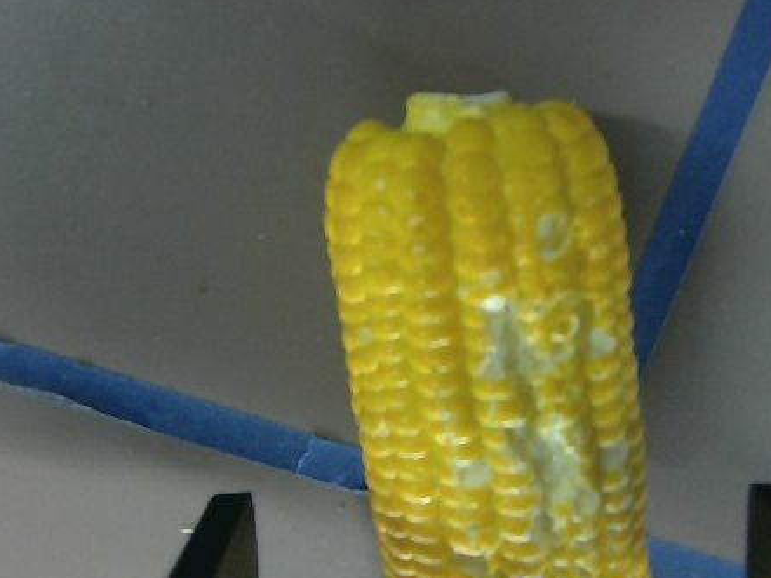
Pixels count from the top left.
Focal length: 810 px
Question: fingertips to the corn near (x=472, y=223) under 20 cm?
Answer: Yes

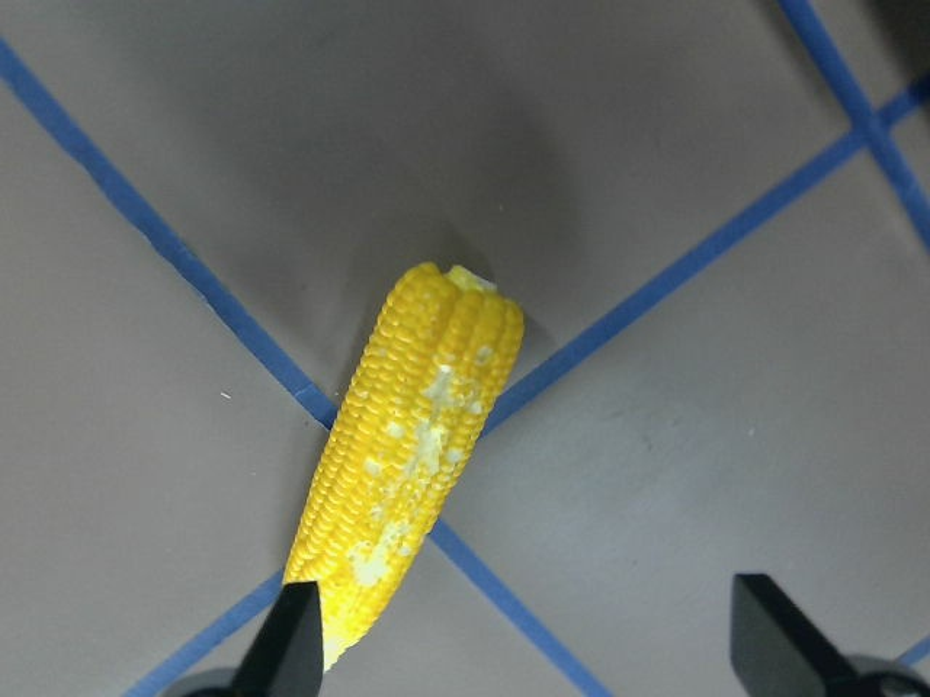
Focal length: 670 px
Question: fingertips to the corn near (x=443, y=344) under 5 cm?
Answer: No

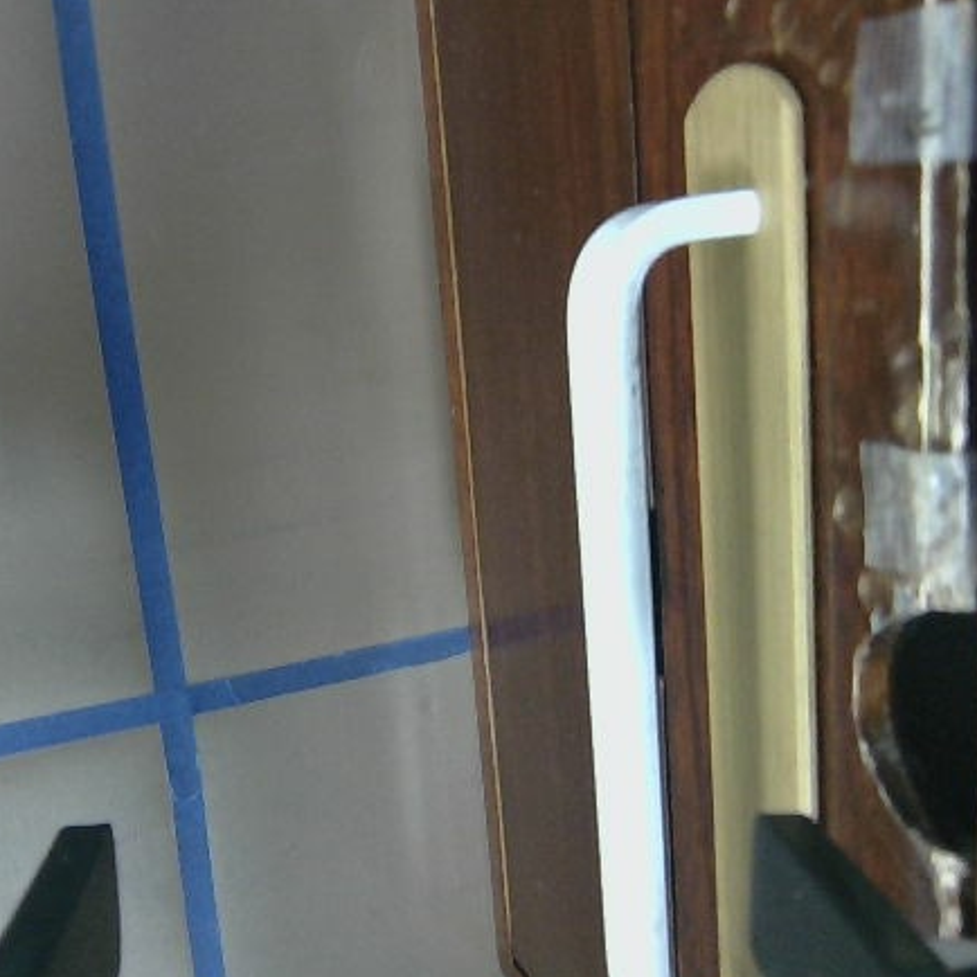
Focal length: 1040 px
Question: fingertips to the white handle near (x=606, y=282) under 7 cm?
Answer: No

